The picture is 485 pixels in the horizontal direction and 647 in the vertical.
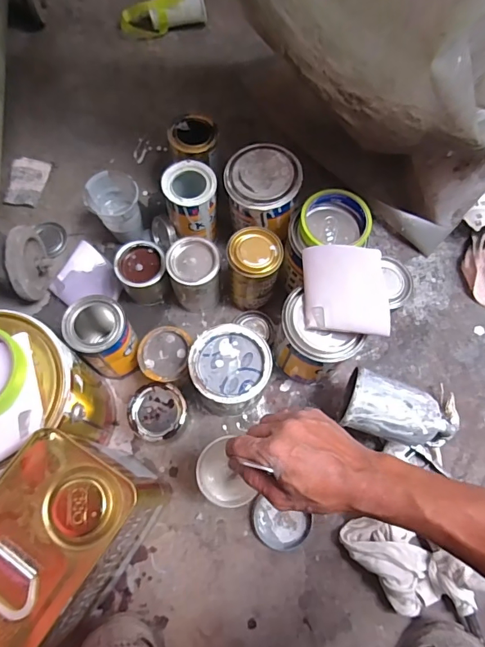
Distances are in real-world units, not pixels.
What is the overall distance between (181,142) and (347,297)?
0.343 metres

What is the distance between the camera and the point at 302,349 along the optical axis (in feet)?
1.692

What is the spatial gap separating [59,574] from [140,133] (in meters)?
0.716

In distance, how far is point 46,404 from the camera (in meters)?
0.405

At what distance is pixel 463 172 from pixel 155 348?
528 mm

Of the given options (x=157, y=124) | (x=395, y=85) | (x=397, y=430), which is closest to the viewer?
(x=395, y=85)

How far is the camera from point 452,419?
61.0cm

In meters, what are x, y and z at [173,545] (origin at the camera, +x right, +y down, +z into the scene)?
(-0.090, 0.290, 0.559)

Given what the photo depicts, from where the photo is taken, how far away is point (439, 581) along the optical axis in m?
0.525

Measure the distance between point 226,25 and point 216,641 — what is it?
1074 mm

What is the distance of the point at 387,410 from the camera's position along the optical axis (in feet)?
1.693

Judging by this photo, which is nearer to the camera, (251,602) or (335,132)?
(251,602)

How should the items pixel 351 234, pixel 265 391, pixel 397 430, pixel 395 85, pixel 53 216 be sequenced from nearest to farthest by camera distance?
pixel 395 85, pixel 397 430, pixel 351 234, pixel 265 391, pixel 53 216

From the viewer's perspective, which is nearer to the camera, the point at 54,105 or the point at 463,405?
the point at 463,405

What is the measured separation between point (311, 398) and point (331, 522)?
16.7 cm

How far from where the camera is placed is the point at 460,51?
37.8 cm

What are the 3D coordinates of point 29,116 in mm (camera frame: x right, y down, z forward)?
(-390, -380, 784)

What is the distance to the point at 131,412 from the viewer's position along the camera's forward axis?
0.547m

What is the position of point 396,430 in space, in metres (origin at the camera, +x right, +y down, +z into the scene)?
(0.187, 0.130, 0.519)

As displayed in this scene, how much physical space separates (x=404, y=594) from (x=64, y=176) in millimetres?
811

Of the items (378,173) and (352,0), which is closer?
(352,0)

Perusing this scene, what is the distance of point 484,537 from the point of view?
0.998ft

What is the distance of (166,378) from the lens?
562 mm
